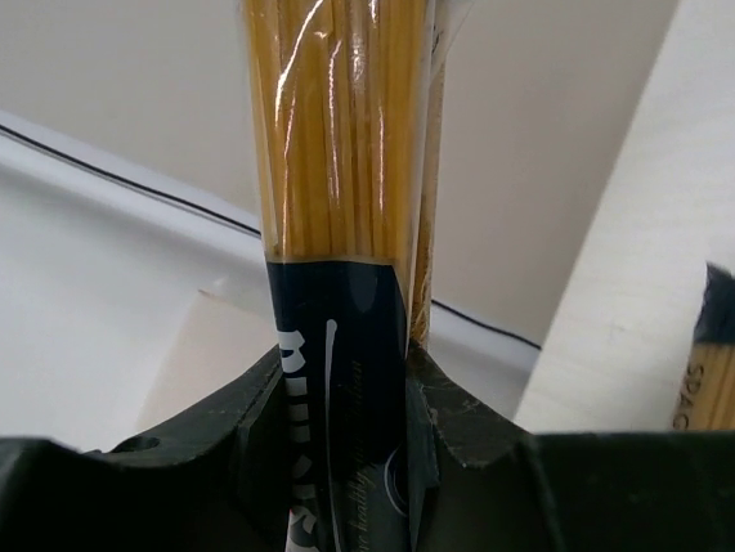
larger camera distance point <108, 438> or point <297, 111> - point <108, 438>
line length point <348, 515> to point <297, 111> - 4 inches
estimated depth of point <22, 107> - 21 inches
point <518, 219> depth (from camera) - 20 inches
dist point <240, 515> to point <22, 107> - 24 inches
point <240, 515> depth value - 3 inches
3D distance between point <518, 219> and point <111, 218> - 18 inches
